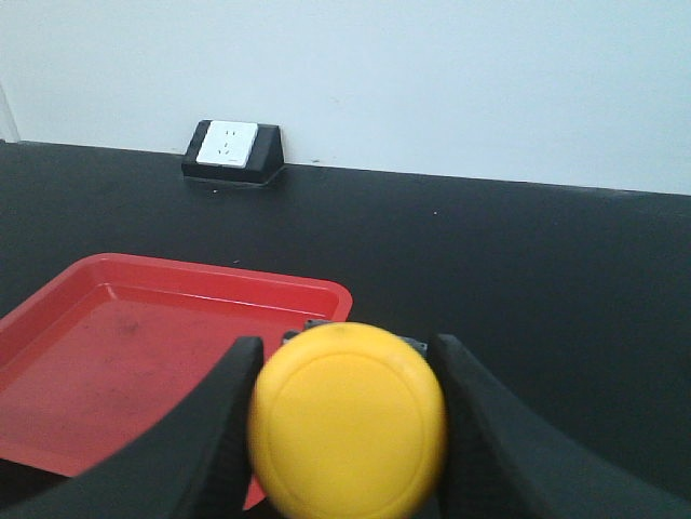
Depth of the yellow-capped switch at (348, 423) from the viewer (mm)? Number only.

98

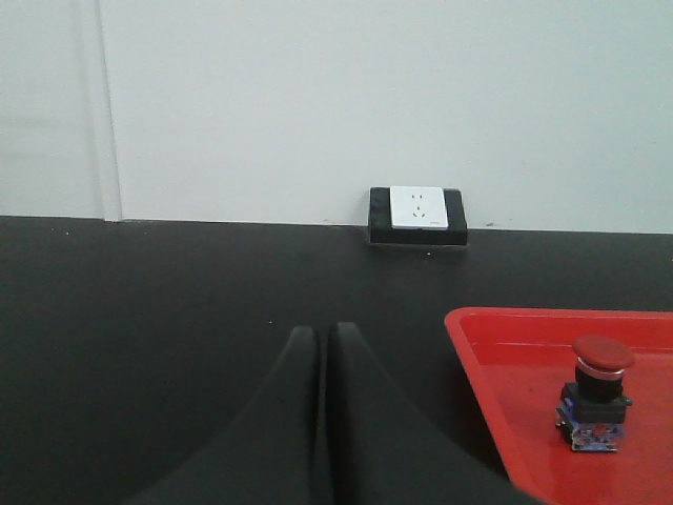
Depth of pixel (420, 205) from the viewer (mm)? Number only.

814

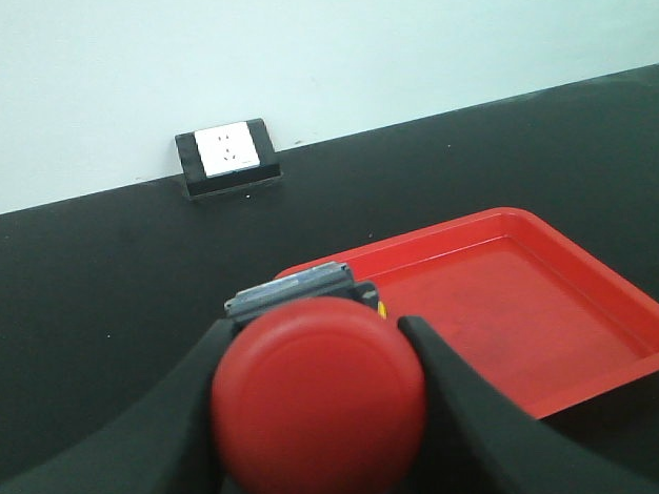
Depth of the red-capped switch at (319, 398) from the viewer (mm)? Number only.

91

